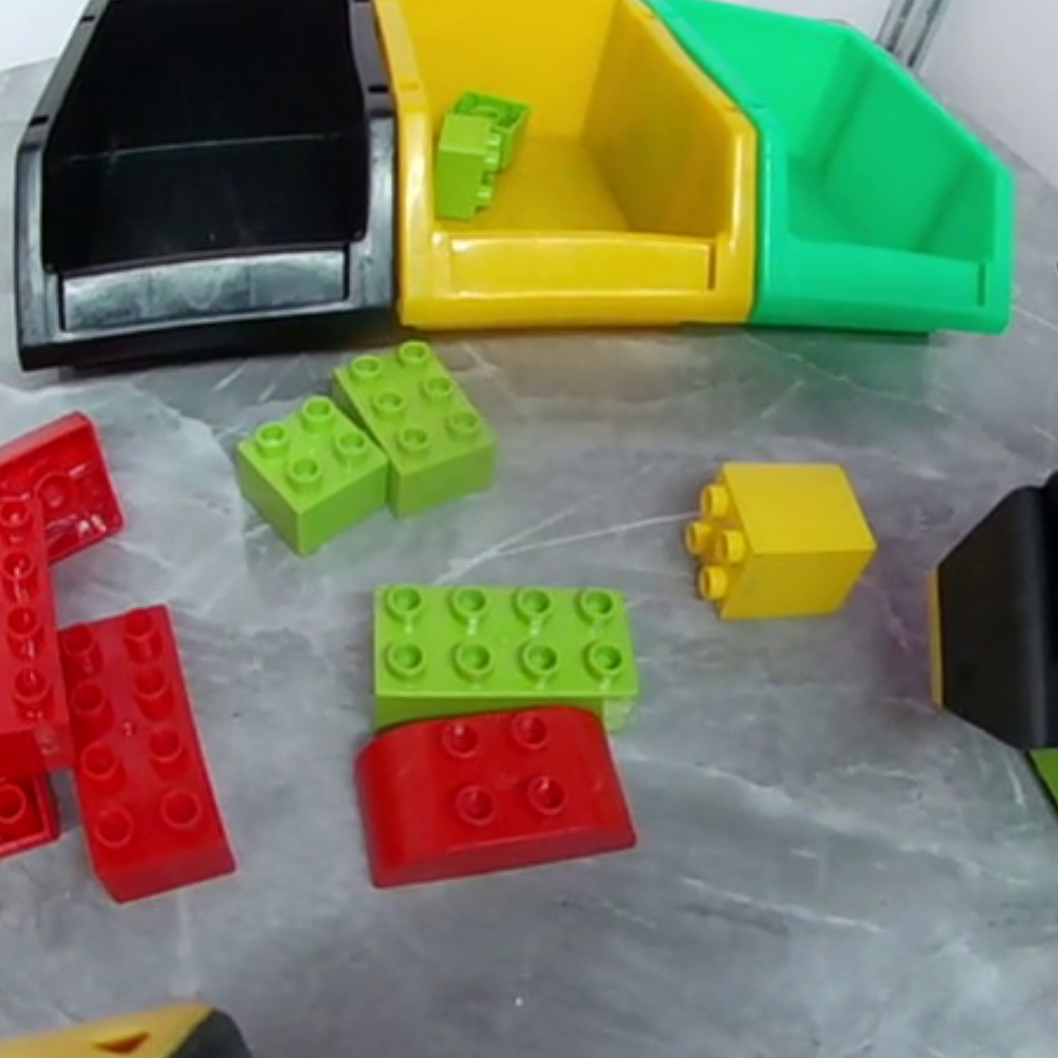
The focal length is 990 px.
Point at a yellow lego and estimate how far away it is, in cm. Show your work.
Position in the image: (777, 538)
Opposite edges: (686, 540), (873, 540)
Size in pixels = 873 − 686 = 187 px
True size ≈ 5.3 cm
Distance from the camera = focal length × true size / size in pixels = 990 × 5.3 / 187 = 28.1 cm
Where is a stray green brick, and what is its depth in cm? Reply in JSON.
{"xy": [308, 468], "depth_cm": 24.8}
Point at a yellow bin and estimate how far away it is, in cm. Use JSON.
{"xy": [531, 261], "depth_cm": 29.4}
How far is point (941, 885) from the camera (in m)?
0.247
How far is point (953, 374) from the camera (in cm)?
39.2
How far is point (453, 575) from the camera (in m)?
0.265
